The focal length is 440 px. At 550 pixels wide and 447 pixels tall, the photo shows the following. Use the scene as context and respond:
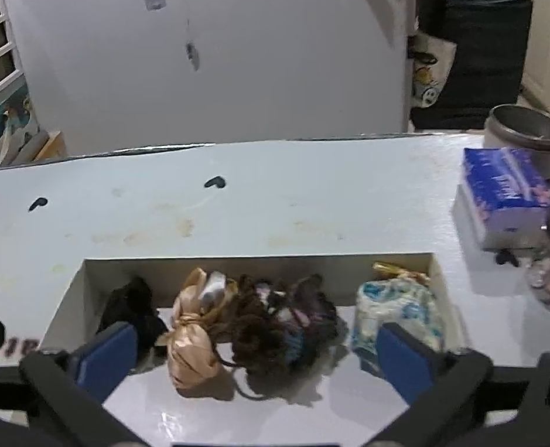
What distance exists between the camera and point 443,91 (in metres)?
1.204

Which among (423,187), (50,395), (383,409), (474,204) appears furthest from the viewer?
(423,187)

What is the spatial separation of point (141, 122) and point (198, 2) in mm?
411

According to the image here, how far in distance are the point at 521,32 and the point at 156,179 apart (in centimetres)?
116.5

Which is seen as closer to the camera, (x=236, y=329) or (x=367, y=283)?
(x=236, y=329)

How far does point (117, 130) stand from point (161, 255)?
0.956 meters

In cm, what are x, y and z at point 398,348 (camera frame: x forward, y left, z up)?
(11.5, -3.4, -3.5)

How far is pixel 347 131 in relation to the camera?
1.263 meters

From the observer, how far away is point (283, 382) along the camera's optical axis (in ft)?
1.056

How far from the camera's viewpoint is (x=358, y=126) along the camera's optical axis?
4.114 feet

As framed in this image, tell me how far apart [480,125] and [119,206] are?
1.189 metres

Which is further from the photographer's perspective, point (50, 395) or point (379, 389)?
point (379, 389)

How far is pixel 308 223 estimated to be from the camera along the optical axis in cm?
47.1

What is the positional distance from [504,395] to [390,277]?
279 millimetres

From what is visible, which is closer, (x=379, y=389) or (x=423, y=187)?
(x=379, y=389)

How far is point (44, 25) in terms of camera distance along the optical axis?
1050 mm

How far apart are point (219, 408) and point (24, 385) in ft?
0.850

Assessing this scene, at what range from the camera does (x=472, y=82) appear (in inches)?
46.69

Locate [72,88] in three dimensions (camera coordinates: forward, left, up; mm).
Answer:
(1186, 616, 413)

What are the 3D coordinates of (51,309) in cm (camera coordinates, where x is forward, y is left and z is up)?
(40.0, 23.0, -8.9)

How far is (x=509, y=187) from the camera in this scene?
0.393m

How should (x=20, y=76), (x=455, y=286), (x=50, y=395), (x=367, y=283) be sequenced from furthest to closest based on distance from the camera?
(x=20, y=76) → (x=455, y=286) → (x=367, y=283) → (x=50, y=395)

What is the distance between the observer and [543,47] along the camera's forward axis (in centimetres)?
193.2
